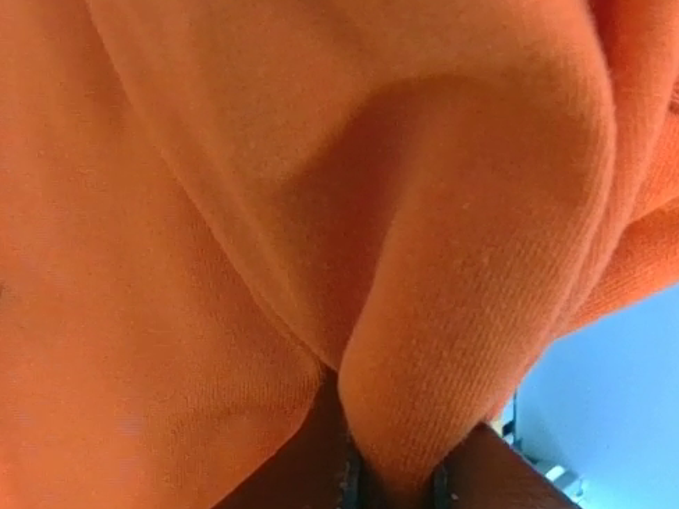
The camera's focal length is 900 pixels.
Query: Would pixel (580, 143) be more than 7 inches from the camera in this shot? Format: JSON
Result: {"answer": false}
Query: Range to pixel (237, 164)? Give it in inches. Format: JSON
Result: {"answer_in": 5}
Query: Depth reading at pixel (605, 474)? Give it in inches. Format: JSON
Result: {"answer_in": 20}
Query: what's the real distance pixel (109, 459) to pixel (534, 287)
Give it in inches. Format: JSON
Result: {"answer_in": 5}
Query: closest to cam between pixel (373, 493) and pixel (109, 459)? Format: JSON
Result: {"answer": "pixel (373, 493)"}
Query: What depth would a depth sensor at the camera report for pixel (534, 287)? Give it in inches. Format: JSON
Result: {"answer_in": 4}
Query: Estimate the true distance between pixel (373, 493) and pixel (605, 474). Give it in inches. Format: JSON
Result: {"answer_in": 18}
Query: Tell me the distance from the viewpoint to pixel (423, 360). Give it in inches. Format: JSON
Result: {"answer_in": 4}
